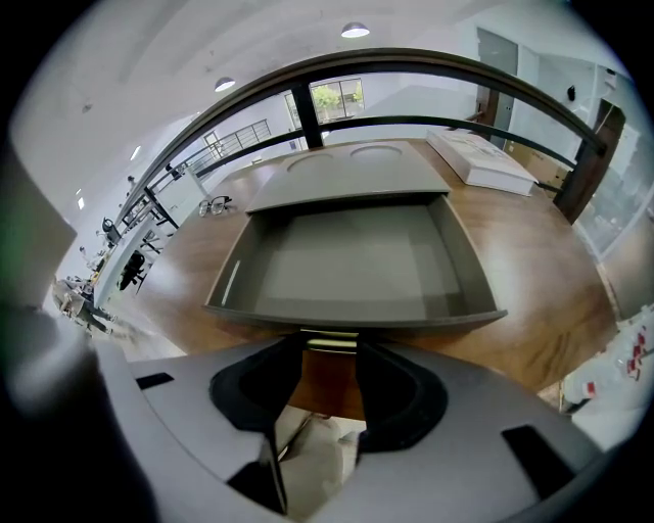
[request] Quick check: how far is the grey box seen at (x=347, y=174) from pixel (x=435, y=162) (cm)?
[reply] I'd say 26.7 cm.
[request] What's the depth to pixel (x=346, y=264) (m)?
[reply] About 0.135 m.
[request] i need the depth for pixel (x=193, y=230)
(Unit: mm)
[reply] It's about 328 mm away.
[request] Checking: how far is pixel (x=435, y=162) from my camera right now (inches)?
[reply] Depth: 10.3 in.
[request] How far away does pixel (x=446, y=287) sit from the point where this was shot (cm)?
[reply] Close to 10.9 cm.
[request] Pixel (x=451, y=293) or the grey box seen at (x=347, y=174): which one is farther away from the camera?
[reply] Probably the grey box seen at (x=347, y=174).
